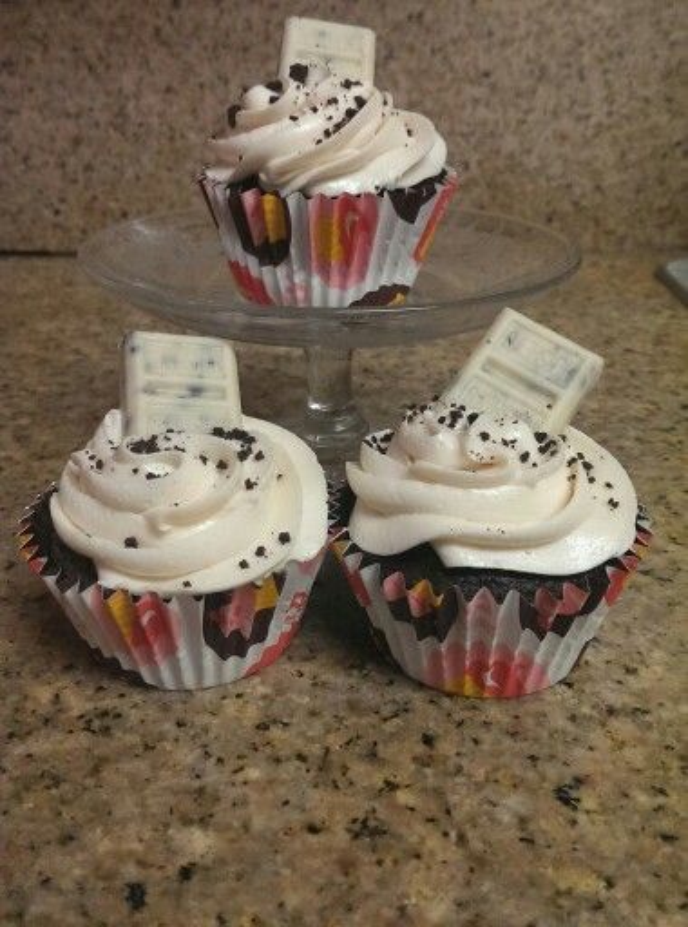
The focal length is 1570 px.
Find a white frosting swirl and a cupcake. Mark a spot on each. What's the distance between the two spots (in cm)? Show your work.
White frosting swirl: at (491, 495), depth ≈ 35.6 cm
Cupcake: at (486, 547), depth ≈ 35.7 cm
Gap across the image ≈ 1.2 cm
Depth gap = 35.7 − 35.6 = 0.1 cm
Straight-line distance = √(gap across the image² + depth gap²) = √(1.2² + 0.1²) = 1.2 cm
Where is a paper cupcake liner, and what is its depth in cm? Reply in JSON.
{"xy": [484, 621], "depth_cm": 35.9}
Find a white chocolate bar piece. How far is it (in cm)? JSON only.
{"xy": [525, 373], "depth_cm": 39.4}
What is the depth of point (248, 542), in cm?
36.2
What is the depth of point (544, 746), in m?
0.358
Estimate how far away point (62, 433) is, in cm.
50.2
